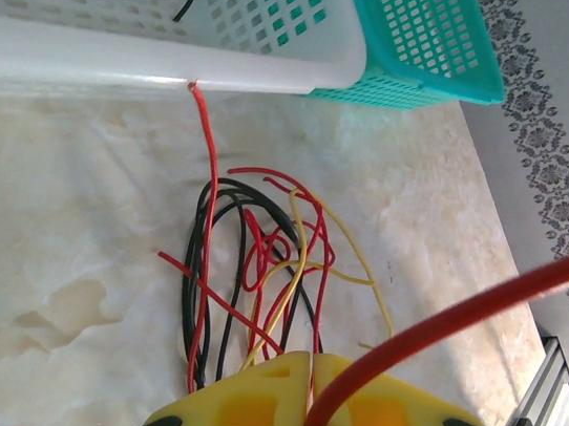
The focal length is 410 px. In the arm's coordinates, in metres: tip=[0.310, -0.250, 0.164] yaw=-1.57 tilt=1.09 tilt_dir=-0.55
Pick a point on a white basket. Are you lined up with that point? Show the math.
White basket: pixel (271, 30)
Where the gripper would land if lowered straight down: (82, 384)
Error right in the image ≈ 0.047 m
Error up in the image ≈ 0.211 m
Image right, in the arm's axes = (cos(yaw), sin(yaw)) = (cos(-1.57), sin(-1.57)) = (0.001, -1.000)
Image up, in the arm's axes = (-sin(yaw), cos(yaw)) = (1.000, 0.001)
Move = error right * image right + error up * image up = 0.047 * (0.001, -1.000) + 0.211 * (1.000, 0.001) = (0.211, -0.047) m
New position = tip + move = (0.310, -0.250) + (0.211, -0.047) = (0.521, -0.297) m
Length of the move = sqrt(0.211^2 + (-0.047)^2) = 0.216 m
Lined up (within 0.02 m)? 0.216 >= 0.02, so no
